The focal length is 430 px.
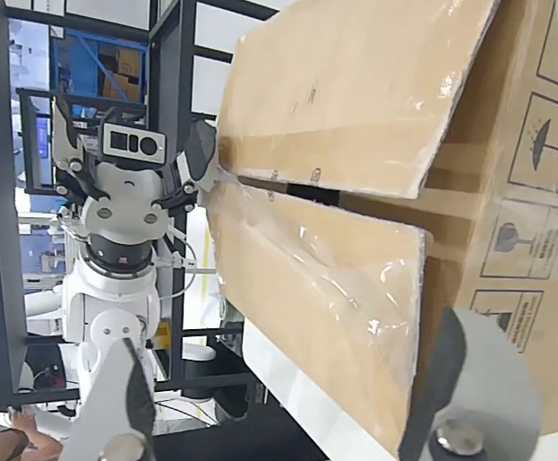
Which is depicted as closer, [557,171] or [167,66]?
[557,171]

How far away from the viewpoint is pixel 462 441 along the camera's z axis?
2.71 inches

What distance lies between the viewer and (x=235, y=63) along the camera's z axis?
0.43 meters

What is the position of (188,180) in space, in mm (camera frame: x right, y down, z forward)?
(-79, -38, 389)

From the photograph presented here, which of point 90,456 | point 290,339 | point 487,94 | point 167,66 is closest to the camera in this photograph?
point 90,456

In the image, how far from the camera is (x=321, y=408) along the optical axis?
560mm

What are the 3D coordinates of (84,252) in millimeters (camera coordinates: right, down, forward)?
(-190, 26, 429)

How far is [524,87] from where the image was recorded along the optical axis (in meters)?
0.17

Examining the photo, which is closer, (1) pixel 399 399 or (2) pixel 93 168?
(1) pixel 399 399

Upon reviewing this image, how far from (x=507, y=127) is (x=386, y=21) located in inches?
3.42

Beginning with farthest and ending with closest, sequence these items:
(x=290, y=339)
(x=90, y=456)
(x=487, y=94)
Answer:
(x=290, y=339) > (x=487, y=94) > (x=90, y=456)

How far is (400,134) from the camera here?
7.41 inches

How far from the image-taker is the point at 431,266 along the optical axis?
0.629ft

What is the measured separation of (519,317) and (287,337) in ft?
0.52

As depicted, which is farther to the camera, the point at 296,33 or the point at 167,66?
the point at 167,66

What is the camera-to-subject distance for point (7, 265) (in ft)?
2.73

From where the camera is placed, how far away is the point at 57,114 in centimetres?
33.8

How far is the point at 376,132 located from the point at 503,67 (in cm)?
5.8

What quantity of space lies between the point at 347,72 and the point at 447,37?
0.239 ft

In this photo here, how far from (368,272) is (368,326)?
28 mm

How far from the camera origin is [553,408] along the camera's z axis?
23.2cm

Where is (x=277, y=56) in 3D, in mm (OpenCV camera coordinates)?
(-3, -121, 336)

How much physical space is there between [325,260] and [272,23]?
21.0 cm
